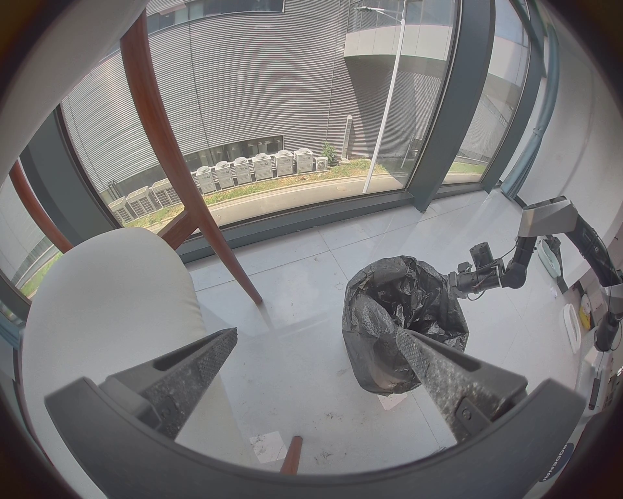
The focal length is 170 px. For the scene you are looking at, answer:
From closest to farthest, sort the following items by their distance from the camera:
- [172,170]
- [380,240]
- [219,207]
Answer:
1. [172,170]
2. [219,207]
3. [380,240]

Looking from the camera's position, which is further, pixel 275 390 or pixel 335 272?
pixel 335 272

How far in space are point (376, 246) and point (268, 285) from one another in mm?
465

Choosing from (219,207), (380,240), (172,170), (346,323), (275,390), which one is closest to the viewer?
(172,170)

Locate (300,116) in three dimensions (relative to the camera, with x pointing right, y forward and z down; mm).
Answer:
(-36, 455, -427)

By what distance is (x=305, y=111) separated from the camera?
44.7 centimetres

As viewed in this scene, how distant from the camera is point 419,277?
1.053 ft

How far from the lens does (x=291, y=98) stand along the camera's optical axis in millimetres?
400

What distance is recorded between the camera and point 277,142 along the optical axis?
49.5 cm

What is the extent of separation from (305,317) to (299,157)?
54.8 cm

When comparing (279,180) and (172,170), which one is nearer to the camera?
(172,170)

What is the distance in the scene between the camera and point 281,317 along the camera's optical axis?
0.49m

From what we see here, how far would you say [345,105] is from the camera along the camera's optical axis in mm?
466

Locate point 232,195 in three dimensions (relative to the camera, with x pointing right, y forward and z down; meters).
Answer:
(-0.289, 0.571, -0.201)

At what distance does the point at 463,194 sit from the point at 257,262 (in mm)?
1763

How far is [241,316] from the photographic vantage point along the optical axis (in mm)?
483

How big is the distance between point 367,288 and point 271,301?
332mm

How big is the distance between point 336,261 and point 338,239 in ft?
0.38

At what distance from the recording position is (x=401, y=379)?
0.681 feet

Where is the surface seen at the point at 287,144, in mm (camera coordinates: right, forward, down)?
(-81, 512, -359)

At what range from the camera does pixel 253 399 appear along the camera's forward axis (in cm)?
34.2

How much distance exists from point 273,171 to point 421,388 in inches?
34.74

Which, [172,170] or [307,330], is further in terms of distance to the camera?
[307,330]
